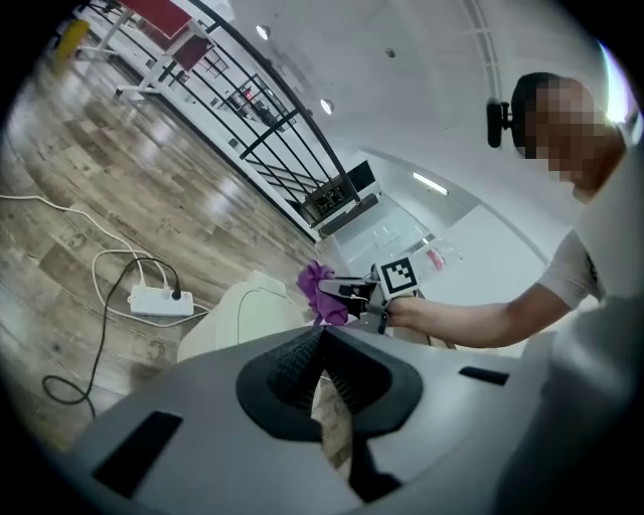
> From where the camera stands, is the point at column 346, row 387 or the cloth at column 318, row 293 closer?
the point at column 346, row 387
> What's the distance from my viewpoint to the bin at column 242, row 314?
0.7 feet
> Does the point at column 367, row 140 appear deeper in the image than the point at column 290, row 213? (yes/no)
yes
> I'd like to know the distance between the point at column 458, row 204 and the bin at column 242, row 314.
13.4 feet
> Which is at less depth: the point at column 416, row 141 or the point at column 233, row 176?
the point at column 233, row 176
> Which is farther out, the point at column 276, row 263 or the point at column 458, row 204?
the point at column 458, row 204
> How much is the distance from the point at column 367, row 140 to the cloth at column 318, row 293?
13.7 feet
